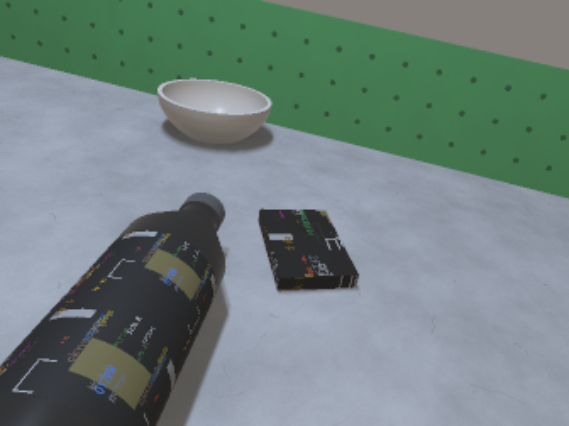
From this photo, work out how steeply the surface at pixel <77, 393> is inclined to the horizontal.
21 deg
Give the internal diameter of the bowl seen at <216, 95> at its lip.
12 centimetres
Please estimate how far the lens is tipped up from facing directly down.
60 deg
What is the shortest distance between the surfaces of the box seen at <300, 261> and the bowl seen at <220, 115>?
14 centimetres
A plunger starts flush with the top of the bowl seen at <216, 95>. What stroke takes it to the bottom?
4 centimetres
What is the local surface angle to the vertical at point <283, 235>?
90 deg
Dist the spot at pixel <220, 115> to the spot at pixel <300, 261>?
22 centimetres
